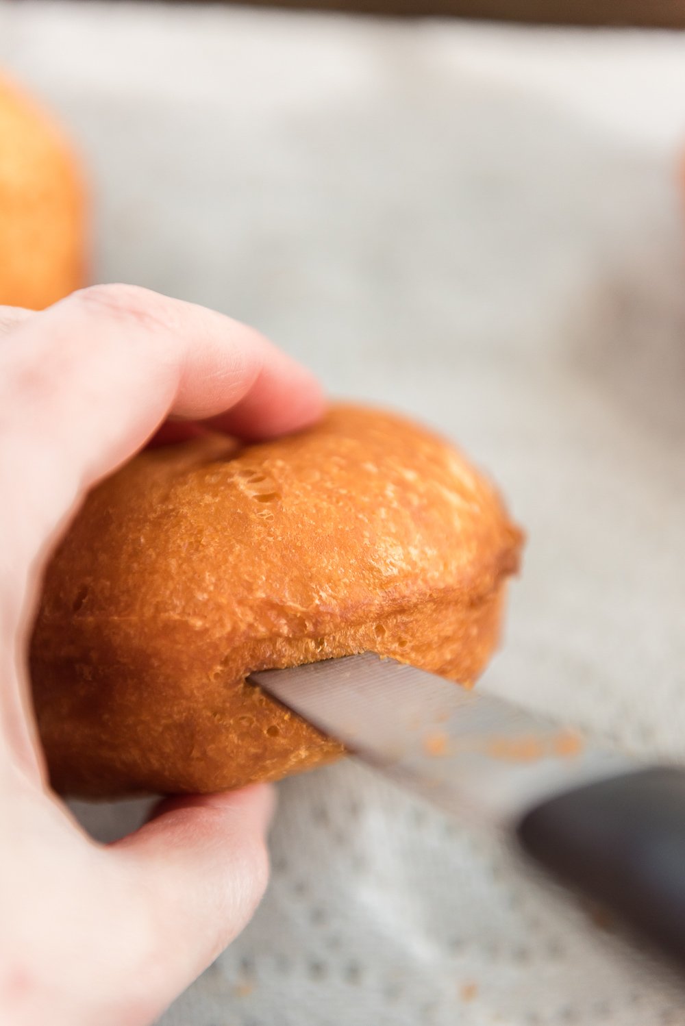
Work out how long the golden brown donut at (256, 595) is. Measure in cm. 7.9 centimetres
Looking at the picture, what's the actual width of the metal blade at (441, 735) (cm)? 1.6 centimetres
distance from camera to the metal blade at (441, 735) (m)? 0.190 metres
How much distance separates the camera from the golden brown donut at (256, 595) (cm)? 19.6 centimetres
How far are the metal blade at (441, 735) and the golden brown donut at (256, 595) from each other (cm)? 3.4 centimetres
